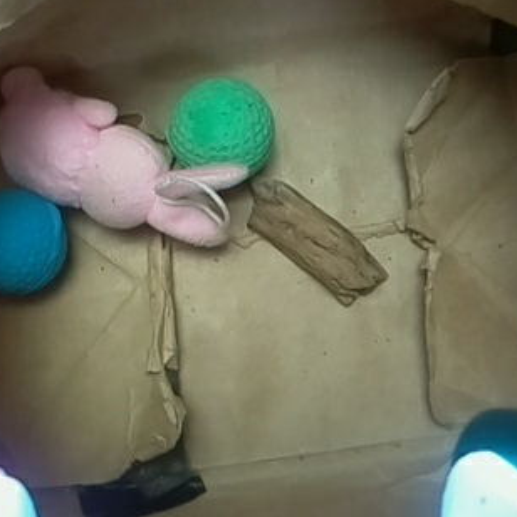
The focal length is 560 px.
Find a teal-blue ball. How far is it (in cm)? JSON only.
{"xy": [17, 240], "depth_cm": 19.9}
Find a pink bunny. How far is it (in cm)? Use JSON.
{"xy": [96, 170], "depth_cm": 19.2}
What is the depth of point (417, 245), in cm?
22.4
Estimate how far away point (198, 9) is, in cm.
21.3
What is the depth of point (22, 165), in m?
0.198
